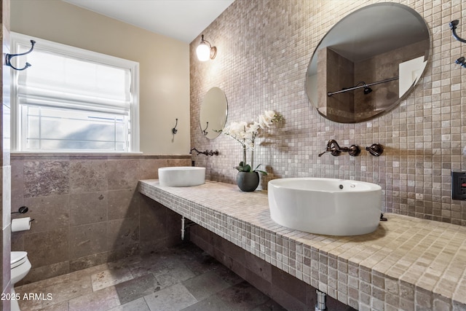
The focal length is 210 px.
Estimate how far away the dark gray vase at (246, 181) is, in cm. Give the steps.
Endpoints: (236, 181), (259, 181)
Real span: about 17.3 cm
Span in pixels = 259 - 236 = 23 px
Depth = focal length * real span / span in pixels = 210 * 17.3 / 23 = 158.0 cm
